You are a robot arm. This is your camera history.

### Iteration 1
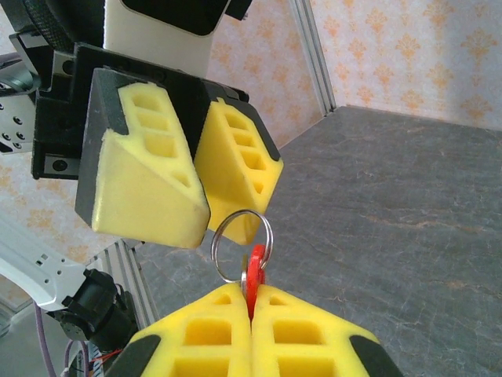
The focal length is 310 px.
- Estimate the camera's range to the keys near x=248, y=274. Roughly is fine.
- Approx. 9 centimeters.
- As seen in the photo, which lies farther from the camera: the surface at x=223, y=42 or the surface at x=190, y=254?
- The surface at x=223, y=42.
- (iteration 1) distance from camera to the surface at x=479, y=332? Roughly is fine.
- Approx. 34 centimeters.

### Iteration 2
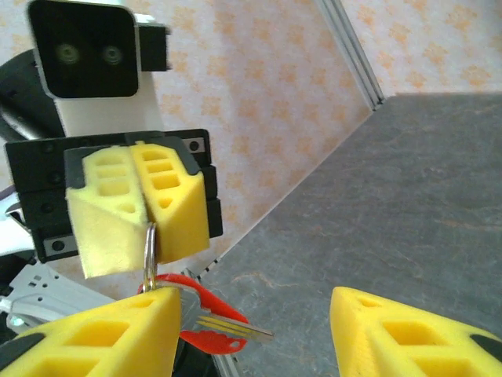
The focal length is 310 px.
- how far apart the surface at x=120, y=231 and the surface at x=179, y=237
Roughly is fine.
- Approx. 2 centimeters.
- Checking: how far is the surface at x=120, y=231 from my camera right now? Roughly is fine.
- Approx. 10 centimeters.
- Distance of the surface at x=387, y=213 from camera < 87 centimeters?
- Yes.
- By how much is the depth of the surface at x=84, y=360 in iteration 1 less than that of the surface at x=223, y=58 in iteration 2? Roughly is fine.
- 22 centimeters.
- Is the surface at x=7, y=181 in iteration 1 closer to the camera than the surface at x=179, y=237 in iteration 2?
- No.
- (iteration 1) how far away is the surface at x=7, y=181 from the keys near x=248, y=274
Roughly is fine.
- Approx. 76 centimeters.
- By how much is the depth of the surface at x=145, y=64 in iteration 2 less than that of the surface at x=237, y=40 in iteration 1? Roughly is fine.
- 62 centimeters.
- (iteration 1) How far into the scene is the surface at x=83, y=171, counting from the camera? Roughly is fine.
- Approx. 11 centimeters.
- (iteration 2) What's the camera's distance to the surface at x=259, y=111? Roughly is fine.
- Approx. 79 centimeters.
